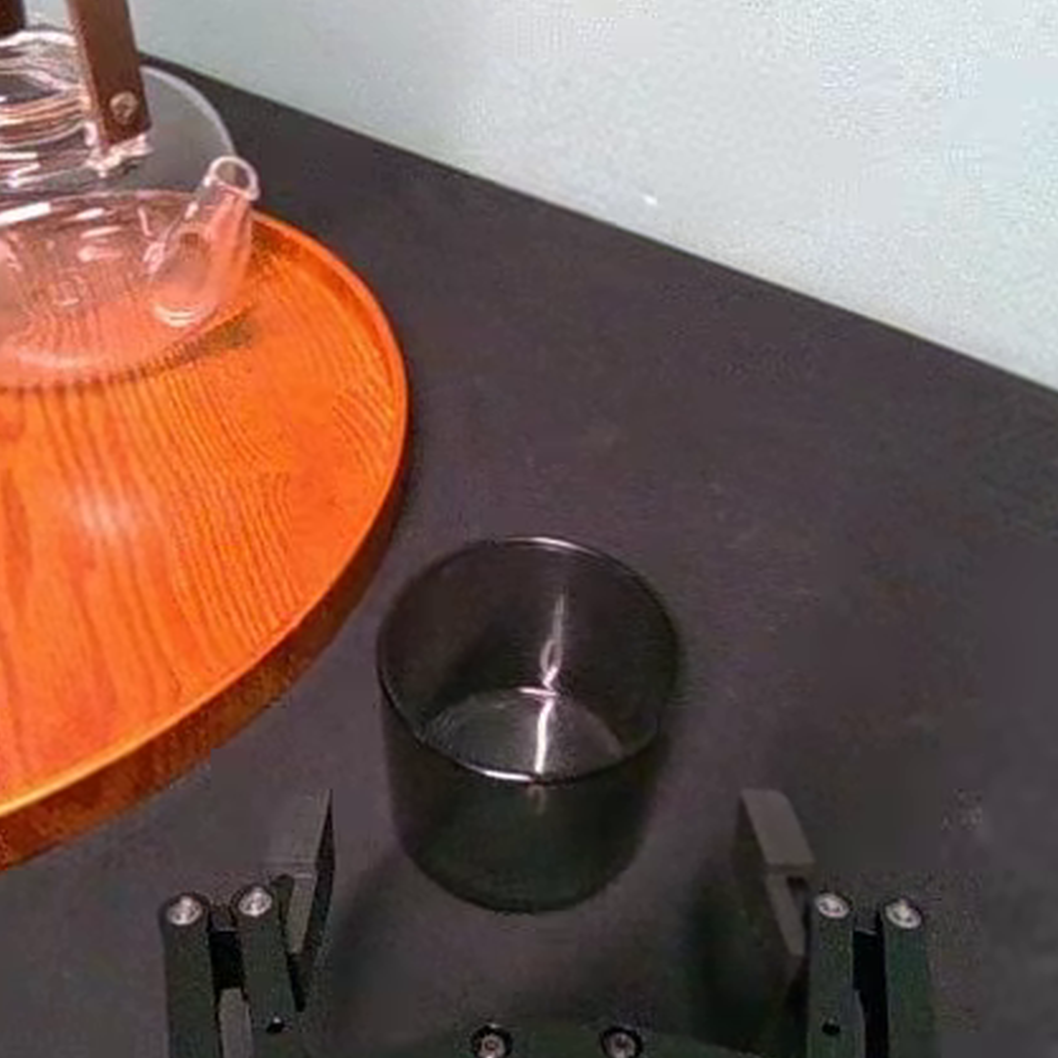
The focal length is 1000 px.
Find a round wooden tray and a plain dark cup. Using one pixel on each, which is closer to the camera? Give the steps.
Round wooden tray: pixel (97, 574), depth ≈ 29.5 cm
Plain dark cup: pixel (526, 655), depth ≈ 26.2 cm
Compare the depths: 26.2 < 29.5
Answer: plain dark cup
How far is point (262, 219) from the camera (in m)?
0.426
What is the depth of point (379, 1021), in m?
0.212
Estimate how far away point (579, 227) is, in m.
0.461
